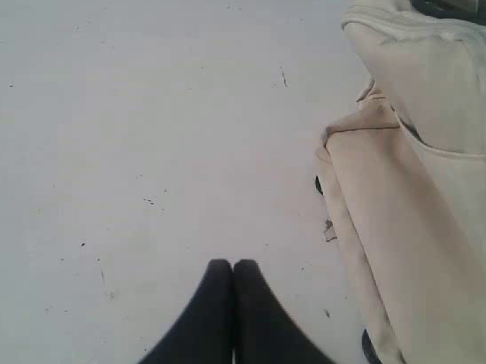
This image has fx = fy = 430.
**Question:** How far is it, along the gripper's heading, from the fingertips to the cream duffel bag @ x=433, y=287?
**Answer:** 4.0 inches

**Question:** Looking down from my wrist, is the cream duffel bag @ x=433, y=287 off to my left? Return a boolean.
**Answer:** False

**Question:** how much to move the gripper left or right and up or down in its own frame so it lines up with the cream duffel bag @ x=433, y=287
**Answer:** Right: 4.4 inches, down: 2.7 inches

